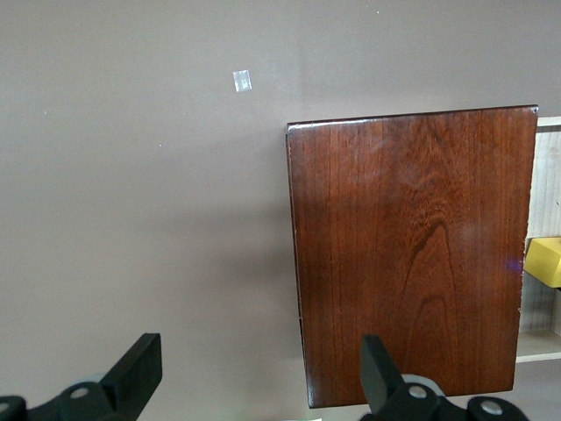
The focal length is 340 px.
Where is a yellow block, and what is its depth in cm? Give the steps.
Pixel: (542, 263)
Endpoints: (542, 238), (542, 281)
Apparent size = 281 − 238 = 43 px
Physical size ≈ 5.7 cm
Depth = focal length × physical size / apparent size = 340 × 5.7 / 43 = 45.1 cm
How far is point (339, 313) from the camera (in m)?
0.389
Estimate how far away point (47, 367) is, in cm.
63.5
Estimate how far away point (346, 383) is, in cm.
41.0
